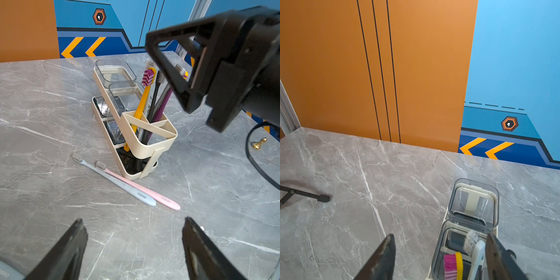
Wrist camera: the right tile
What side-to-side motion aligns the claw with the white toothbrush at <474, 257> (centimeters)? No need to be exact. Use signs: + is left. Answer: -3
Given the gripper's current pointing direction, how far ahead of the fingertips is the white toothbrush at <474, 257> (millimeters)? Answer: 21
